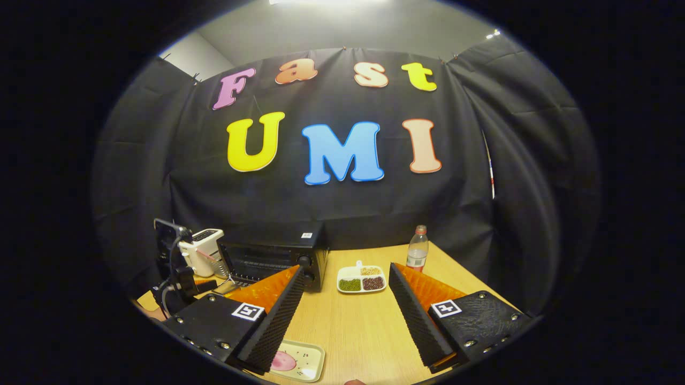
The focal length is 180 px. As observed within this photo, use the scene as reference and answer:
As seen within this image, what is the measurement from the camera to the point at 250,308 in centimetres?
6.4

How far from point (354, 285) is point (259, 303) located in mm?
443

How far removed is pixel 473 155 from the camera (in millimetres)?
677

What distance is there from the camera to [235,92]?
642 mm

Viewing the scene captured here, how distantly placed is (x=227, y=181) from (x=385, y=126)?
789 millimetres

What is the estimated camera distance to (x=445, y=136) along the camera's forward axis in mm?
687

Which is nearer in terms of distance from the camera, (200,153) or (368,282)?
(368,282)

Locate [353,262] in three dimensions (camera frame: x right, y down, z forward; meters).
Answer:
(0.037, 0.286, 0.608)

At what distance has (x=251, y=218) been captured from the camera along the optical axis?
706 mm

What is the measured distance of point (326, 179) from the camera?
2.266 feet

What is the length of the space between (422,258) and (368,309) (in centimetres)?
21.6

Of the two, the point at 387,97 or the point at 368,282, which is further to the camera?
the point at 387,97

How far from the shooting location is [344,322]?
12.04 inches

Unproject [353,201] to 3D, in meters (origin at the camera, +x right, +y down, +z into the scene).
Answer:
(0.039, 0.025, 0.700)

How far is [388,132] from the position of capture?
0.683 meters

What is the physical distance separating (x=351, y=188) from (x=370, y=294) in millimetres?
458

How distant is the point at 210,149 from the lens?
664 millimetres

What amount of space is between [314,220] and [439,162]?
63.5cm

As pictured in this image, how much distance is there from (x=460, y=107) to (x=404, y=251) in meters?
0.911

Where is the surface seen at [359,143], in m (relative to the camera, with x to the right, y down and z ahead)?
(0.065, -0.251, 0.682)

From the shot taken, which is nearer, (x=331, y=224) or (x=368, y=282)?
(x=368, y=282)
